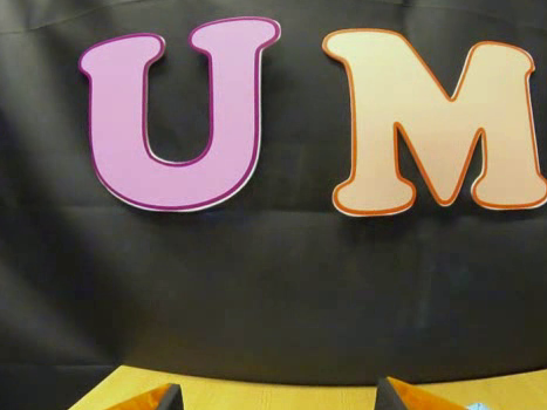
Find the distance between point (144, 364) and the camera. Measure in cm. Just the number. 55.7
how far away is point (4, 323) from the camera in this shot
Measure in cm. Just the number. 52.6
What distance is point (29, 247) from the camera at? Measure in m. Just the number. 0.537
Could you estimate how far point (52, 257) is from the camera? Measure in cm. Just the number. 53.9
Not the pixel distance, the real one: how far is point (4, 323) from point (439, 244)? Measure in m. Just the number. 0.751
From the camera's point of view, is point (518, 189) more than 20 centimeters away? yep
